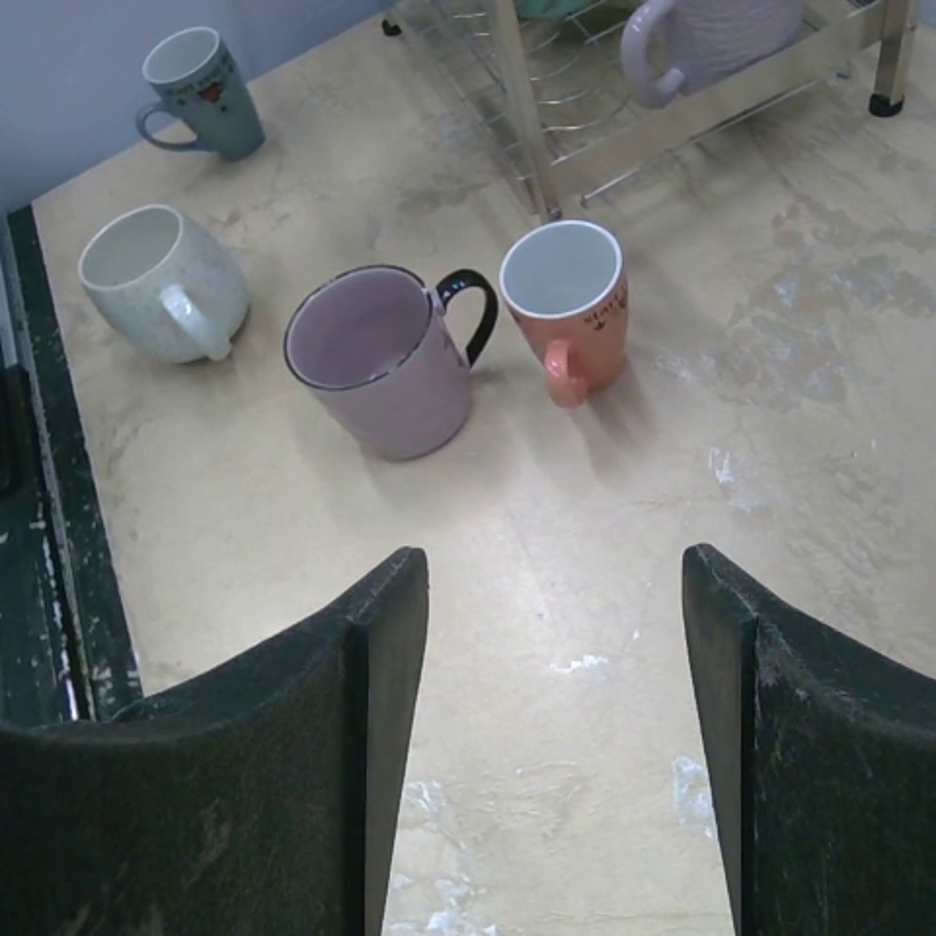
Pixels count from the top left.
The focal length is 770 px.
[request] Which way should I push the cup to get it closer to the purple mug @ (371, 346): left or right, from the camera's view?
[reply] Left
[request] After a 180-degree roll of the camera about its lens axis, is the handle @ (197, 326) pictured to the right or left of the purple mug @ (371, 346)?
[reply] Right
[request] If every pixel's x were replaced by width minus x, which side would the handle land on, right or left?
[reply] Right
[request] If the white mug @ (170, 291) and the cup swapped places, which one would move rightward in the picture, the white mug @ (170, 291) or the cup?
[reply] The white mug
